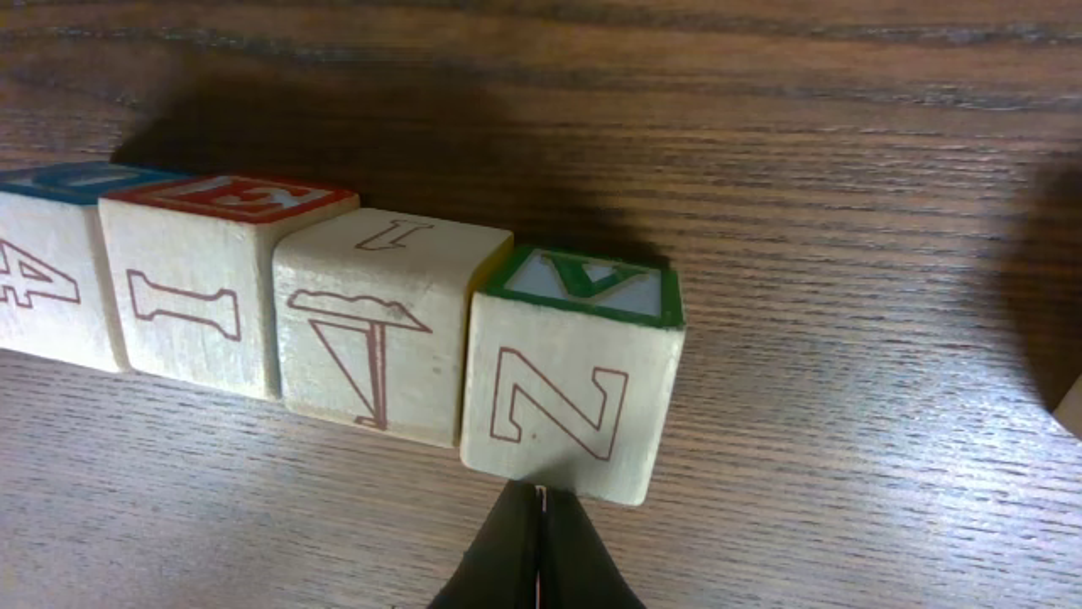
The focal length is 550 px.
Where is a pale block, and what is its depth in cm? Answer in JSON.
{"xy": [196, 229], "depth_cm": 8.1}
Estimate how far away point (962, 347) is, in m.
0.095
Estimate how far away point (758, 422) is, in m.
0.108
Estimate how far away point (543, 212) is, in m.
0.102
